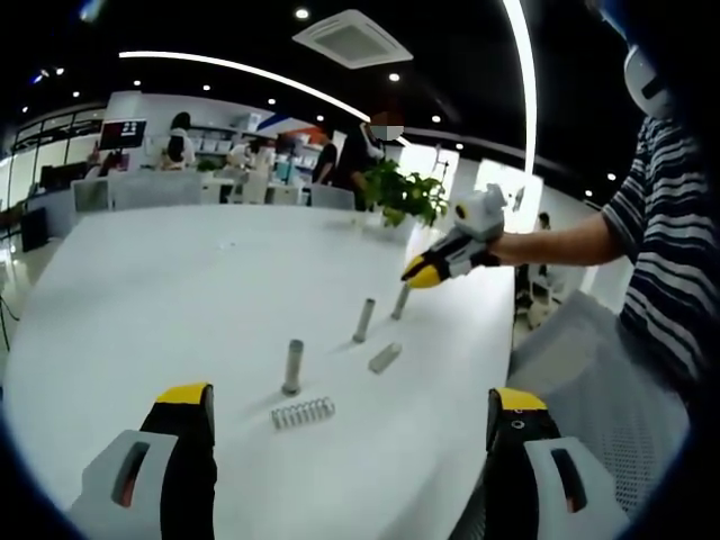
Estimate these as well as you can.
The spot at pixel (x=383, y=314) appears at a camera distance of thirty-eight centimetres.
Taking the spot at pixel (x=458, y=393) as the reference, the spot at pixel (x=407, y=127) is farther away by four hundred twenty-two centimetres.
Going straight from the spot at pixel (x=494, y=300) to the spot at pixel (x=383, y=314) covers thirty-nine centimetres.
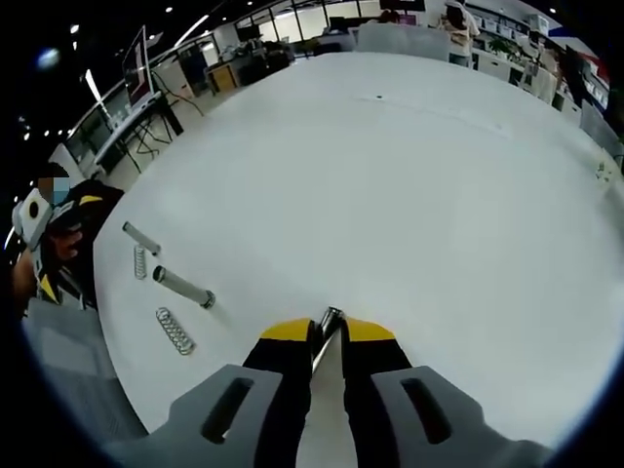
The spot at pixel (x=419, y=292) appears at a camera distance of thirteen centimetres.
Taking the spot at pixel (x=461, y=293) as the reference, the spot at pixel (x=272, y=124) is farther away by twenty centimetres.
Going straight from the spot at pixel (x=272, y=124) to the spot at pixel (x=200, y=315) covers thirty-one centimetres.
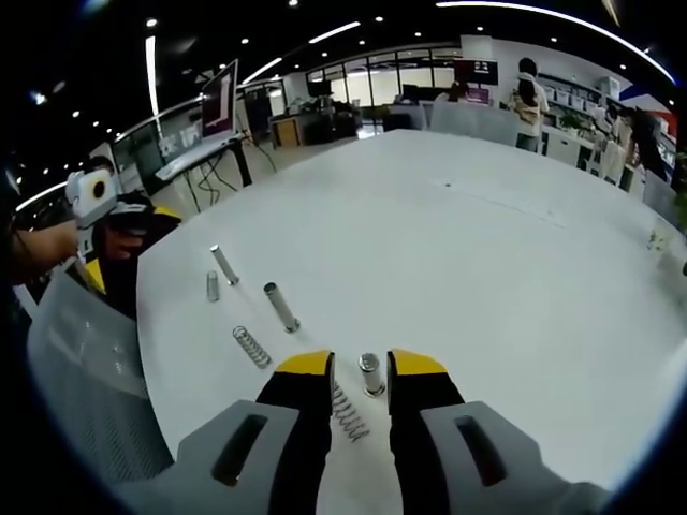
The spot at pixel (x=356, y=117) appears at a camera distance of four hundred fifty-six centimetres.
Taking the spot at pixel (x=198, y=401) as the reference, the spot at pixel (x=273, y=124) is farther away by four hundred seven centimetres.
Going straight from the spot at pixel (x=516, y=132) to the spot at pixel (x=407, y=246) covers ninety-four centimetres.
